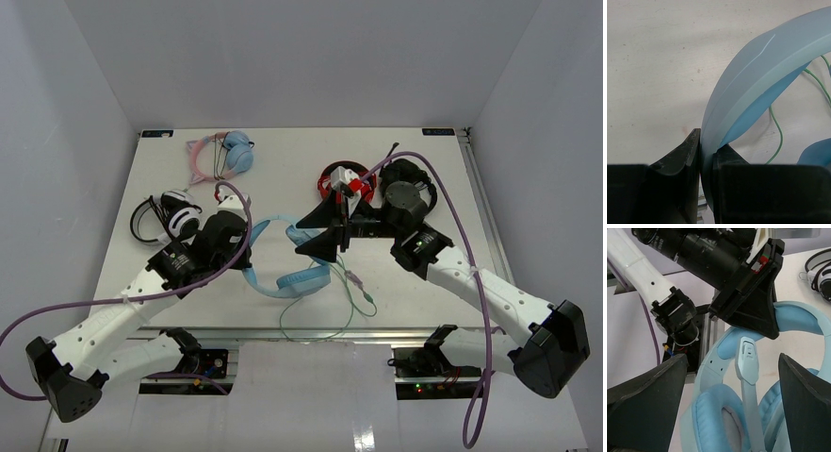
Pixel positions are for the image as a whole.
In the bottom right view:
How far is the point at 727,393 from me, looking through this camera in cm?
26.4 centimeters
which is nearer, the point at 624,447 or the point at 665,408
The point at 624,447
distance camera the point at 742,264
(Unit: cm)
20.3 centimeters
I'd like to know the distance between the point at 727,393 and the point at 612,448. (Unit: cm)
20.1 centimeters
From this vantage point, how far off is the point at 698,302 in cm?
65.7 centimeters
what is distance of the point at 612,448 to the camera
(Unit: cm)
6.9 centimeters
